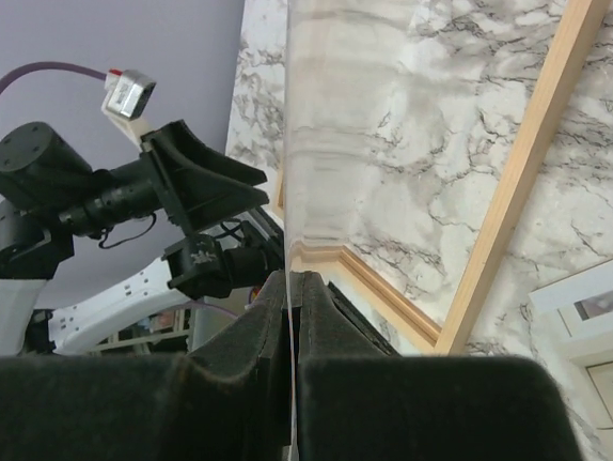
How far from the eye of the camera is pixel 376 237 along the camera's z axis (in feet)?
1.47

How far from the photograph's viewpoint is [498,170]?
0.32 metres

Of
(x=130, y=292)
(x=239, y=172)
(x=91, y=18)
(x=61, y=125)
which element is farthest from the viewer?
(x=61, y=125)

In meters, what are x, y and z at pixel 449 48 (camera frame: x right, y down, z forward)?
(0.122, -0.155, 0.350)

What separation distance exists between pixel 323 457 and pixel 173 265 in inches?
23.45

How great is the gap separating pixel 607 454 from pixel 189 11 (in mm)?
789

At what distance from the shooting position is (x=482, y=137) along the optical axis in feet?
1.08

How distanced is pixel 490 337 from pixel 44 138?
1.376 ft

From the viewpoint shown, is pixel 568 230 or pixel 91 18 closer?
pixel 568 230

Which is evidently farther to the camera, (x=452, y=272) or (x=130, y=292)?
(x=130, y=292)

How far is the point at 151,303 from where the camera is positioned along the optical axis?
585mm

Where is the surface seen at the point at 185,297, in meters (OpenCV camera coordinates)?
(-0.171, 0.095, 0.598)

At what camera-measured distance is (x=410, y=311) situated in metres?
0.40

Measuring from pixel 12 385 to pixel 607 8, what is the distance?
0.33m

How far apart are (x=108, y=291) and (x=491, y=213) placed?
1.682ft

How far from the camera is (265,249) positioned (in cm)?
66.5

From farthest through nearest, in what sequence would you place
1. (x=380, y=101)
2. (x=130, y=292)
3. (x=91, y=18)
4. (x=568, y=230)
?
(x=91, y=18) > (x=130, y=292) > (x=380, y=101) > (x=568, y=230)

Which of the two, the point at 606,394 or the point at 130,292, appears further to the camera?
the point at 130,292

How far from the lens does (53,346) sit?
1.857ft

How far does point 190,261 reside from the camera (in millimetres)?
584

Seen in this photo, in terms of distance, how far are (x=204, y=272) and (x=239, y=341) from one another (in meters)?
0.51

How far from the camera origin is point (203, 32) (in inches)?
28.99

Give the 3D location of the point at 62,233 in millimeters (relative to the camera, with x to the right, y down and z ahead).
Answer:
(-249, 3, 430)
